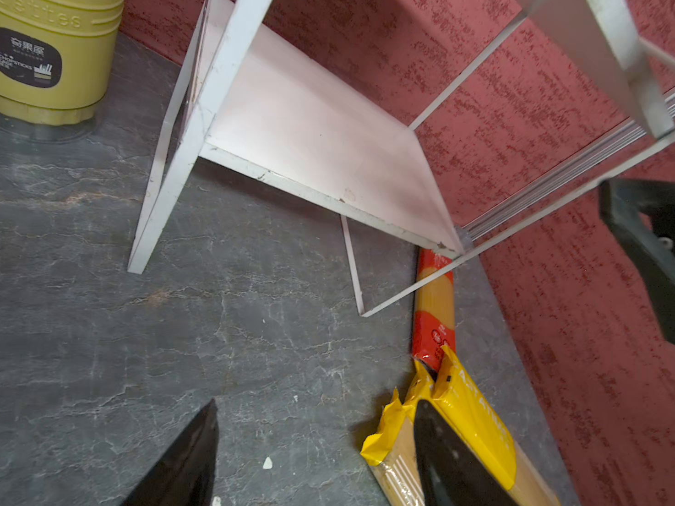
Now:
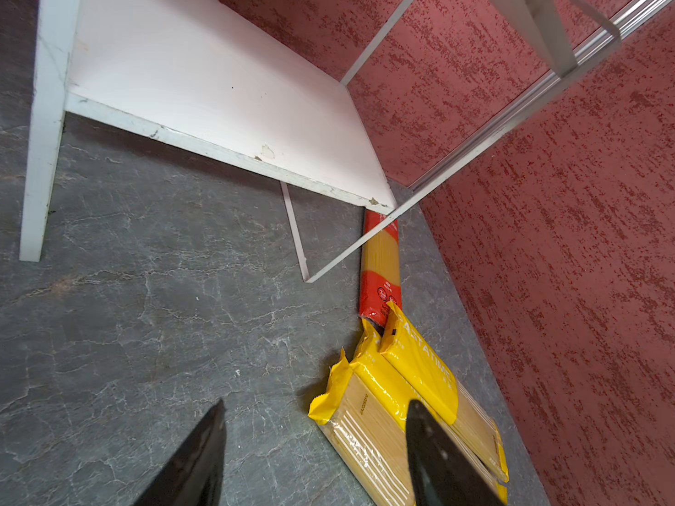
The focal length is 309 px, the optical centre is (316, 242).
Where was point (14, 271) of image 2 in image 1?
[122, 280]
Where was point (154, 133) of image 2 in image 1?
[261, 176]
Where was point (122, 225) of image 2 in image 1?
[206, 247]
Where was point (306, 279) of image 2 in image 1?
[362, 313]
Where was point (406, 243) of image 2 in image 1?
[460, 286]
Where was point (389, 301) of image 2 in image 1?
[443, 345]
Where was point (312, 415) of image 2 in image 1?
[364, 454]
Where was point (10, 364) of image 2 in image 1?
[114, 362]
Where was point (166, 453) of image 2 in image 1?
[230, 467]
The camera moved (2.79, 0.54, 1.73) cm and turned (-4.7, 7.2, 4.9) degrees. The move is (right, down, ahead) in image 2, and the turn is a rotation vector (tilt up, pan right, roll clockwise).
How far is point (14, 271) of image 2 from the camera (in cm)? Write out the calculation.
In image 1: (122, 280)
Lens distortion: small
With the camera's turn undone = (122, 280) rotated by (4.7, -7.2, -4.9) degrees = (69, 276)
Disparity in x = 69 - 14 = 55 px
Pixels from centre = 69 - 316 = -247 px
Depth = (focal length * move right - pixels from centre * move ahead) / disparity = (309 * 2.79 - (-247) * 1.73) / 55 = (862.11 - (-427.31)) / 55 = 1289.42 / 55 = 23.4 cm
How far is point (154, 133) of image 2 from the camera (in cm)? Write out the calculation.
In image 1: (261, 176)
Lens distortion: small, but non-square pixels can throw off triangulation
Depth ≈ 17.9 cm
